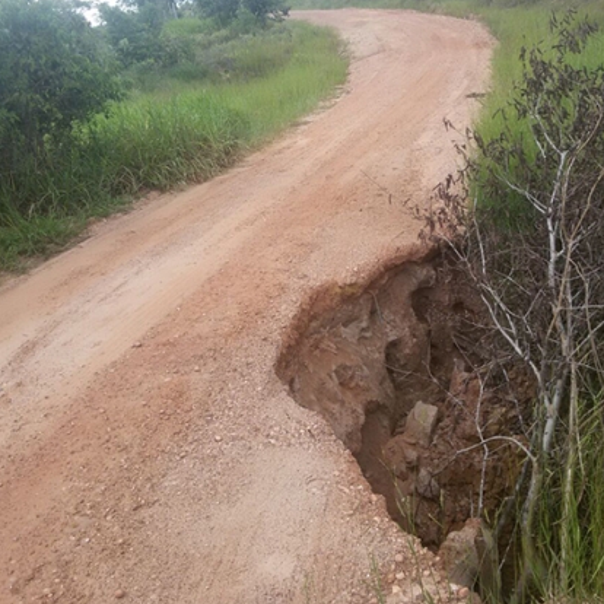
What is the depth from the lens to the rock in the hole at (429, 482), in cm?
457.8
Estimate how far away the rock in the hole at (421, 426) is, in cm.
497.7
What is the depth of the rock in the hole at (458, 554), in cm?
335.9
